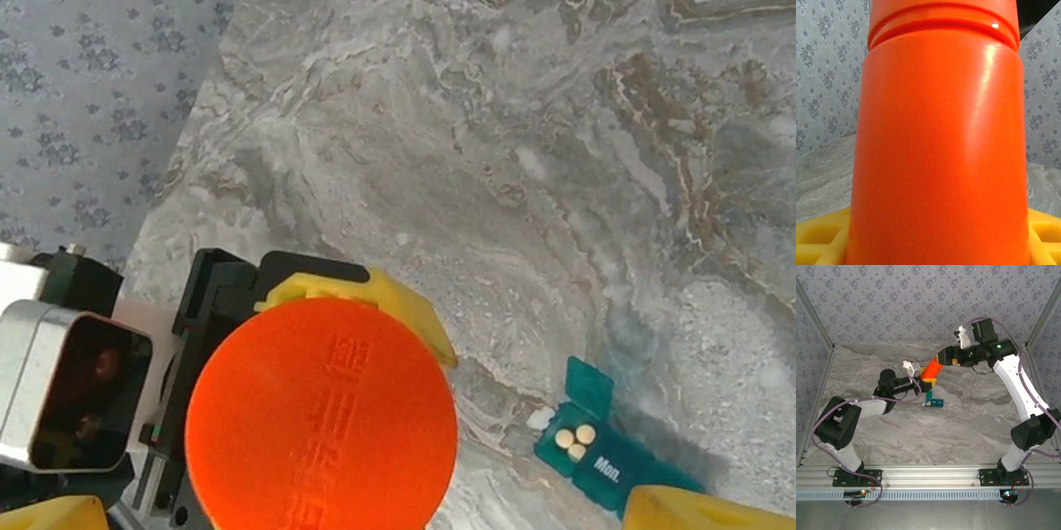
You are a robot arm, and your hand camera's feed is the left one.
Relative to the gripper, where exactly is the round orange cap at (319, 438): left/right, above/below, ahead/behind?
0.8 cm to the left; 0.2 cm up; 1.7 cm forward
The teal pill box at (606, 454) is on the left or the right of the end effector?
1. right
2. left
1
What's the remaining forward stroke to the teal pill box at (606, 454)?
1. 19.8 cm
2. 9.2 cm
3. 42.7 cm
1
